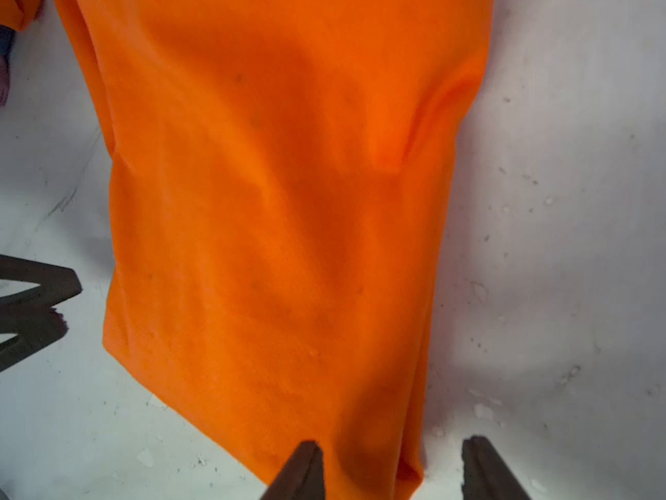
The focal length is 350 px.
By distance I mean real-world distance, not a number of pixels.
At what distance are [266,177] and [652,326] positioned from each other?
4.38 inches

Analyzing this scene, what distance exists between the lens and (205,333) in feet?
0.42

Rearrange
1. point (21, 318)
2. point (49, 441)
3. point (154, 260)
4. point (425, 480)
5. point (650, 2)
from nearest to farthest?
point (650, 2)
point (425, 480)
point (154, 260)
point (21, 318)
point (49, 441)

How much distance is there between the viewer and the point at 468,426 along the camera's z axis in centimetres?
10.8

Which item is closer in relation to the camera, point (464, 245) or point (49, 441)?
point (464, 245)

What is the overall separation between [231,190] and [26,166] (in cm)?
28.5

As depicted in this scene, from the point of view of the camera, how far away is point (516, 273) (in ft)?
0.32

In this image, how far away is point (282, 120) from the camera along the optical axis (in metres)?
0.10

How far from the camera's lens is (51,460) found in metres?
0.32

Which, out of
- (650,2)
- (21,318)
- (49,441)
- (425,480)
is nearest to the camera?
(650,2)

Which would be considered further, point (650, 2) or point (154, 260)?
point (154, 260)

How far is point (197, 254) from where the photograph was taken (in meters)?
0.13

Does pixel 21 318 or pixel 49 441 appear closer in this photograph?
pixel 21 318

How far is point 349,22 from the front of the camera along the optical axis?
9.0 cm

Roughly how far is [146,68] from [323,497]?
0.457 feet

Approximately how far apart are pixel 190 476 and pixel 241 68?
0.647 feet

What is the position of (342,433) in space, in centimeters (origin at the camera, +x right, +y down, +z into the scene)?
(0.3, 5.1, 10.3)

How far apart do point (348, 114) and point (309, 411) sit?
0.276ft

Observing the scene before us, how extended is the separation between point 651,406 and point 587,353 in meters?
0.02

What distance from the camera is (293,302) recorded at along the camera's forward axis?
0.11 meters

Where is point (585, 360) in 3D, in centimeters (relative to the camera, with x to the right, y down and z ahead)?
(7.1, 2.9, 8.6)

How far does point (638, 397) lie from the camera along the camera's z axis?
0.08m

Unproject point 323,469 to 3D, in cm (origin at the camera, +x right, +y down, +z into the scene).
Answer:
(-0.2, 5.8, 9.8)
